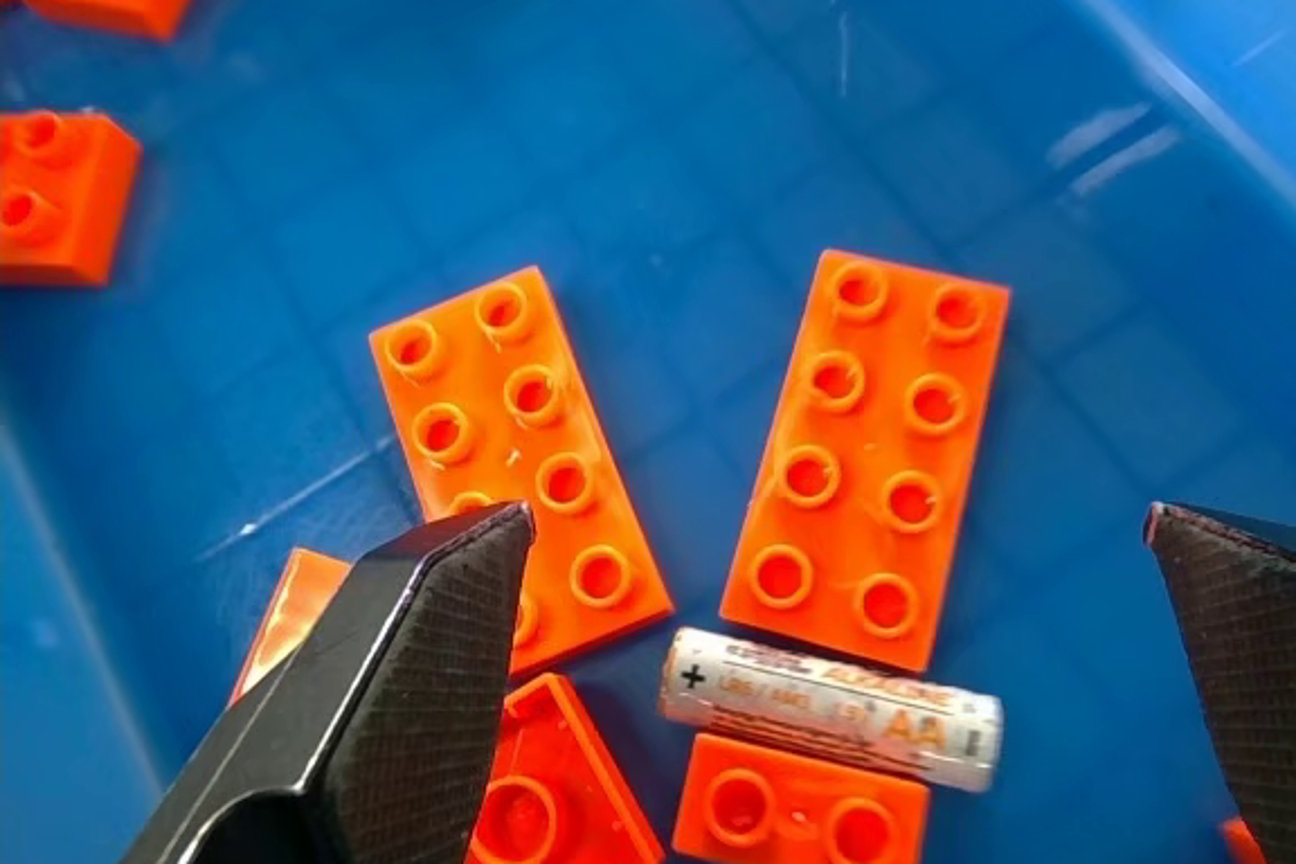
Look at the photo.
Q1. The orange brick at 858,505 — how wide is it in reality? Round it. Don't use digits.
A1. three centimetres

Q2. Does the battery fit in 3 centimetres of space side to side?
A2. yep

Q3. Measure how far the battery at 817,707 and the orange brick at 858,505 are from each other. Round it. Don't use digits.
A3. three centimetres

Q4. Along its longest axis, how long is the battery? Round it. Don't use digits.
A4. five centimetres

